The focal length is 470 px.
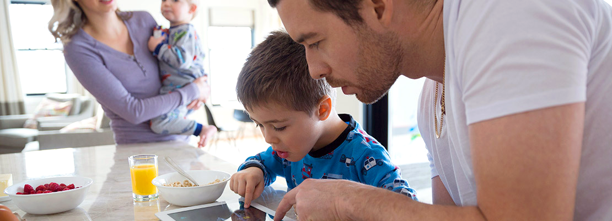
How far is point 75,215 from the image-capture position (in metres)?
1.08

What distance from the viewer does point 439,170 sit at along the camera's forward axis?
111cm

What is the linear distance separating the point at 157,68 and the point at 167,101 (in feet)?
0.66

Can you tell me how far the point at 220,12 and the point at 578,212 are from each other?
7930 mm

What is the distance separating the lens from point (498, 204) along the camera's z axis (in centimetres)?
64

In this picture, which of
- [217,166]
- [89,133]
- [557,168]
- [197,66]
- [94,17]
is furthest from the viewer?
[89,133]

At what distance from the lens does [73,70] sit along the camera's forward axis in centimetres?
194

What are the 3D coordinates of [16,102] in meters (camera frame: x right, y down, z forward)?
(-4.72, -0.13, 7.60)

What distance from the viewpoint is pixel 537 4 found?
2.06 ft

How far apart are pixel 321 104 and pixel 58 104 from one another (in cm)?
699

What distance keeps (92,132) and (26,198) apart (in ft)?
9.93

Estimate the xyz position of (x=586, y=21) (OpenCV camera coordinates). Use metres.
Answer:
(0.39, -0.12, 0.64)

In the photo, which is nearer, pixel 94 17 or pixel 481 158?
pixel 481 158

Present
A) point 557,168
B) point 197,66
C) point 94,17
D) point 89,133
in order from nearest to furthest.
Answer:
point 557,168 → point 94,17 → point 197,66 → point 89,133

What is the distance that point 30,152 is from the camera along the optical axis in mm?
2033

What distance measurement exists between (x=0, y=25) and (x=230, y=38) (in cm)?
359

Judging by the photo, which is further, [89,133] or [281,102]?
[89,133]

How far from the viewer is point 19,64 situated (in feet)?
25.0

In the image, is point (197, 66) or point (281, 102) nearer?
point (281, 102)

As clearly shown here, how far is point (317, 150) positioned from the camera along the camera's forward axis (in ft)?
4.20

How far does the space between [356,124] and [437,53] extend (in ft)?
1.50

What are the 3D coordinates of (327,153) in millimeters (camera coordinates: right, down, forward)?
(57, 117, 1256)

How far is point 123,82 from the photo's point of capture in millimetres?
1964
